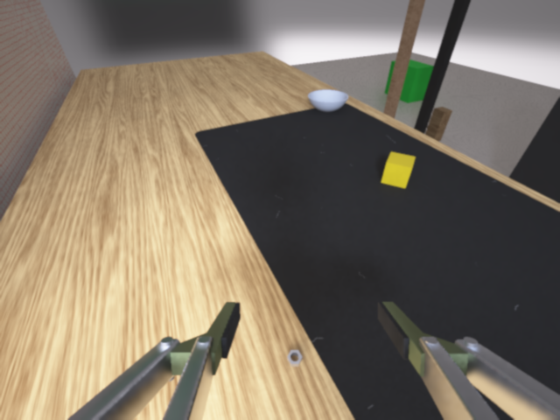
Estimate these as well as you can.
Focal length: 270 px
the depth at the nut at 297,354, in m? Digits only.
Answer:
0.203
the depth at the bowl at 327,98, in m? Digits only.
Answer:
0.601
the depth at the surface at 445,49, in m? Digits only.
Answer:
1.987
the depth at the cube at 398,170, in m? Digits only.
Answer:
0.351
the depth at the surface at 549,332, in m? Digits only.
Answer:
0.213
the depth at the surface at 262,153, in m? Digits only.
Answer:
0.439
